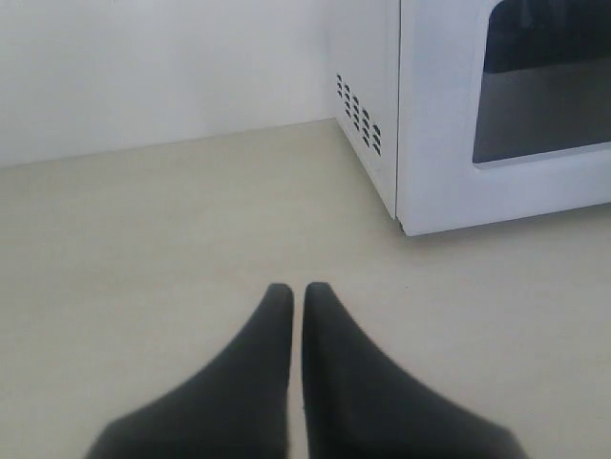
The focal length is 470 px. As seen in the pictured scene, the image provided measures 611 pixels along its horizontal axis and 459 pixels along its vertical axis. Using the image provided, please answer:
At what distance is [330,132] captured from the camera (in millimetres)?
486

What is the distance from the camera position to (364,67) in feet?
1.101

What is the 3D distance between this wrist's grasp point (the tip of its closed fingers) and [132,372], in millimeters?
178

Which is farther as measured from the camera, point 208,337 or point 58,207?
point 58,207

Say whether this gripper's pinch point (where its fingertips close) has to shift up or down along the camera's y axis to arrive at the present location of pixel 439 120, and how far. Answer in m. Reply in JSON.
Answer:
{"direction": "up", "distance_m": 0.081}

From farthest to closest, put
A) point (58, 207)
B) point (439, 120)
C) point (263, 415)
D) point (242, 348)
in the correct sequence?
1. point (58, 207)
2. point (439, 120)
3. point (242, 348)
4. point (263, 415)

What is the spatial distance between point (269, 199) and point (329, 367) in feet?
1.039

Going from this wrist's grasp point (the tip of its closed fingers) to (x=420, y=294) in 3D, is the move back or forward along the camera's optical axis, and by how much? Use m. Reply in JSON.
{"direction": "forward", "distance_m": 0.163}

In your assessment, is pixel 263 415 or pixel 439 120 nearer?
pixel 263 415

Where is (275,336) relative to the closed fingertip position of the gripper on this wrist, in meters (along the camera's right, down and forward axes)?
(-0.007, -0.008, -0.032)

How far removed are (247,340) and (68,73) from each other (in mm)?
448

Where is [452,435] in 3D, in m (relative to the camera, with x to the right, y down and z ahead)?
(0.017, 0.025, 0.053)

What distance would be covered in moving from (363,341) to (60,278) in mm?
309

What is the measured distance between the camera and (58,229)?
0.390 m

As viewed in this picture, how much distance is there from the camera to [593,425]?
0.207m

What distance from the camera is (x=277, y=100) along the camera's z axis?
0.493 metres

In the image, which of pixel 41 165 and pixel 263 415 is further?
pixel 41 165

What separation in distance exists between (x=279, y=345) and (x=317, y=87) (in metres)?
0.433

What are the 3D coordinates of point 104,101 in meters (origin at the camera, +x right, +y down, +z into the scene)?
(-0.198, -0.105, 0.470)

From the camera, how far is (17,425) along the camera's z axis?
24.0 centimetres

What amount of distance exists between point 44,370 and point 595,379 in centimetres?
28.8

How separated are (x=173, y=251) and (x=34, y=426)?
13.7cm

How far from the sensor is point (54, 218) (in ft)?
1.322

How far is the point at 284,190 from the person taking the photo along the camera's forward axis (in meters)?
0.399

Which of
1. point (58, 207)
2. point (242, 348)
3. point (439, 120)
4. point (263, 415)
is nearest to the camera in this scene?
point (263, 415)

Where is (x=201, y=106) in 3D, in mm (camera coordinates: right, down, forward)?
(-105, -105, 485)

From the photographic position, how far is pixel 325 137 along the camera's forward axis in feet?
1.563
